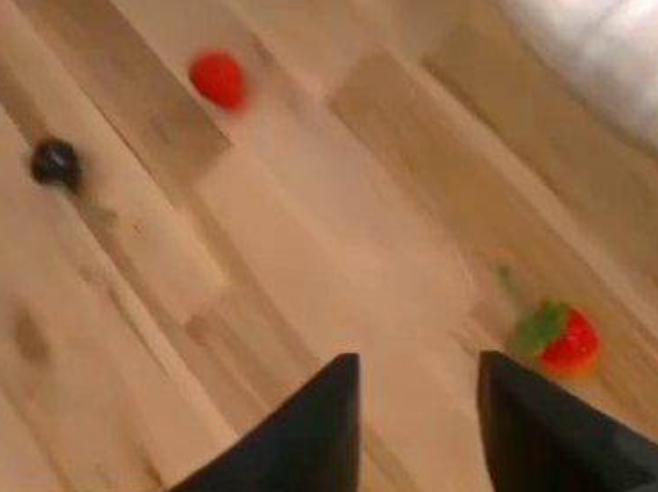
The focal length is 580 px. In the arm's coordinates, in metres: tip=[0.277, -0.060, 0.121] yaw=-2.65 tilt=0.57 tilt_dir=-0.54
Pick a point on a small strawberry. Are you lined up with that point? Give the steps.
Small strawberry: at (551, 336)
Going straight down, the gripper lands at: (503, 364)
Gap right in the image ≈ 0.020 m
Gap up in the image ≈ 0.011 m
Image right, in the arm's axes = (cos(yaw), sin(yaw)) = (cos(-2.65), sin(-2.65)) = (-0.882, -0.472)
Image up, in the arm's axes = (-sin(yaw), cos(yaw)) = (0.472, -0.882)
Move = gap right · image right + gap up · image up = 0.020 · (-0.882, -0.472) + 0.011 · (0.472, -0.882) = (-0.012, -0.019) m
Goal = tip + move = (0.277, -0.060) + (-0.012, -0.019) = (0.265, -0.079) m
Length of the move = √((-0.012)² + (-0.019)²) = 0.022 m
Lined up (within 0.02 m)? 0.022 ≥ 0.02, so no
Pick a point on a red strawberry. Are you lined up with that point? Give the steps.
Red strawberry: at (214, 70)
Going straight down, the gripper lands at: (503, 364)
Gap right in the image ≈ -0.127 m
Gap up in the image ≈ 0.136 m
Image right, in the arm's axes = (cos(yaw), sin(yaw)) = (cos(-2.65), sin(-2.65)) = (-0.882, -0.472)
Image up, in the arm's axes = (-sin(yaw), cos(yaw)) = (0.472, -0.882)
Move = gap right · image right + gap up · image up = -0.127 · (-0.882, -0.472) + 0.136 · (0.472, -0.882) = (0.176, -0.060) m
Goal = tip + move = (0.277, -0.060) + (0.176, -0.060) = (0.453, -0.120) m
Length of the move = √(0.176² + (-0.060)²) = 0.186 m
Lined up (within 0.02 m)? 0.186 ≥ 0.02, so no
